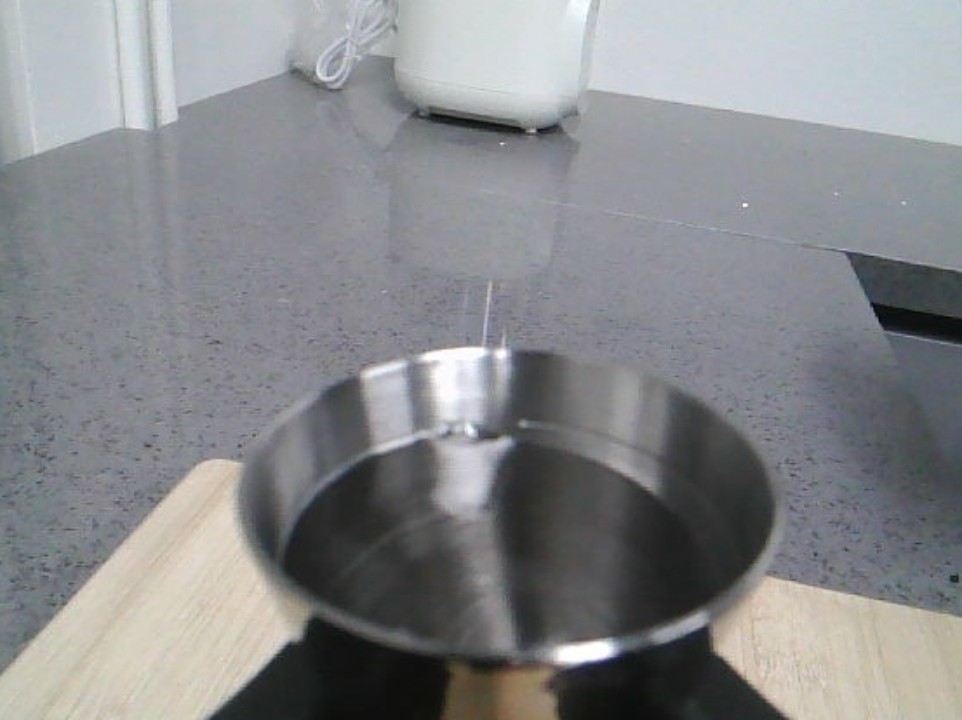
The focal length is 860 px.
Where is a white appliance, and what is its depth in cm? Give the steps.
Location: (487, 58)
Edges: (395, 64), (588, 64)
Span in the image = 588 − 395 = 193 px
True span ≈ 20.9 cm
Distance = focal length × true span ÷ span in the image = 860 × 20.9 ÷ 193 = 93.1 cm
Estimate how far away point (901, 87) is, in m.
1.144
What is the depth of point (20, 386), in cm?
37.6
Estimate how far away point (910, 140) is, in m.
1.169
